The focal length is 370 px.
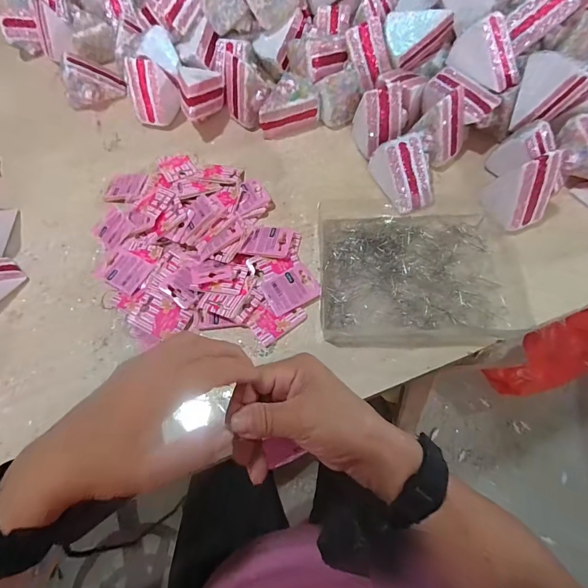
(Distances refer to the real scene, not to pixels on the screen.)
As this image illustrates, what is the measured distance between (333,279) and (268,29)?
0.419 metres

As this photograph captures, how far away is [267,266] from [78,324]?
0.786 ft

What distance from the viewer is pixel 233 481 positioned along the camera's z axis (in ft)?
1.908

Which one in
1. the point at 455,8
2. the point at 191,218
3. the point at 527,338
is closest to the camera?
the point at 191,218

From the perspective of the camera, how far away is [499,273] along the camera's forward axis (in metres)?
0.433

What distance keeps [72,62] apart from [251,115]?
11.47 inches

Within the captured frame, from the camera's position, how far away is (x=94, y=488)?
0.210 m

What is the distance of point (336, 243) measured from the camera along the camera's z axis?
0.463 m

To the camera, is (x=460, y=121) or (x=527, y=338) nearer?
(x=460, y=121)

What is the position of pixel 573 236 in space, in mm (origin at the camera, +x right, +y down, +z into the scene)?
(351, -72, 462)

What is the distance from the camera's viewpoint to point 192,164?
0.531 meters

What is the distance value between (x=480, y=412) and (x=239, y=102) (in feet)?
3.617

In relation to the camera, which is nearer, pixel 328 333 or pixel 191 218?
pixel 328 333

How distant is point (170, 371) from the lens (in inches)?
8.78

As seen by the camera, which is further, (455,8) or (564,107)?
(455,8)

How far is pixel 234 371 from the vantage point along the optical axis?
24.1 cm

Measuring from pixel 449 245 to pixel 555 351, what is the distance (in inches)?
37.57

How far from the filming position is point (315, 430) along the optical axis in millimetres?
240

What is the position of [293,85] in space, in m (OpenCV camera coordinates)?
(-0.001, -0.290, 0.509)

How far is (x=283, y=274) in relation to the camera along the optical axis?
44.3 centimetres

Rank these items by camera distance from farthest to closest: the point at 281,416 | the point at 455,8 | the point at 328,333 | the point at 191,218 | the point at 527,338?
1. the point at 527,338
2. the point at 455,8
3. the point at 191,218
4. the point at 328,333
5. the point at 281,416

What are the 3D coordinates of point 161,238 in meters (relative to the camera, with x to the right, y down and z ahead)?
(-0.171, -0.072, 0.475)

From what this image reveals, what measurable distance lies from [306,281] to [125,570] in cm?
105.8
